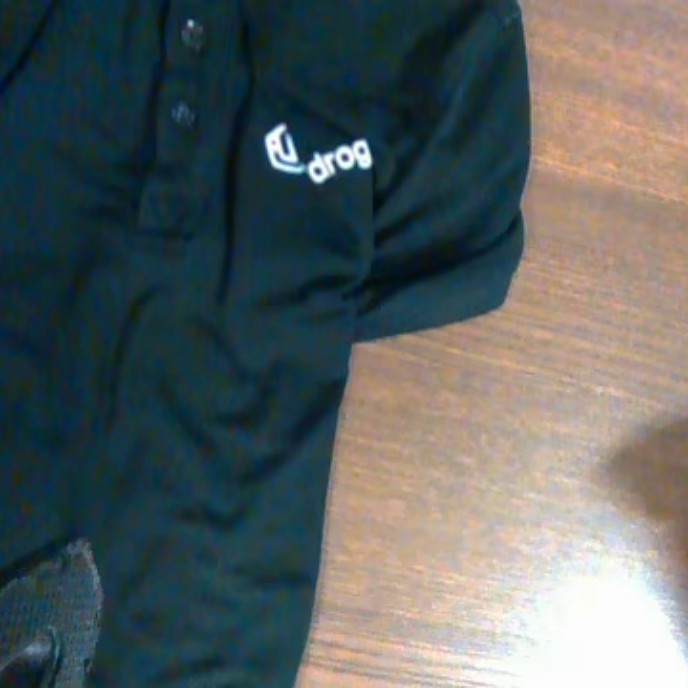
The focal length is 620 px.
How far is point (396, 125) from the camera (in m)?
0.281
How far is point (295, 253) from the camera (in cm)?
27.9
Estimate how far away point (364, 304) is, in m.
0.290
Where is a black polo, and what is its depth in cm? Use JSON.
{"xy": [140, 197], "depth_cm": 27.8}
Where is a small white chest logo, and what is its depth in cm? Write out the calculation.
Location: (348, 155)
Edge pixels: (266, 147), (369, 167)
Apparent size = sqrt((369 - 266)**2 + (167 - 147)**2) = 105 px
Actual size ~ 4.8 cm
Distance = focal length * actual size / apparent size = 620 * 4.8 / 105 = 28.3 cm
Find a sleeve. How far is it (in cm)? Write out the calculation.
Location: (453, 153)
Edge pixels: (376, 161), (521, 184)
Apparent size = sqrt((521 - 376)**2 + (184 - 161)**2) = 147 px
Actual size ~ 6.9 cm
Distance = focal length * actual size / apparent size = 620 * 6.9 / 147 = 29.1 cm
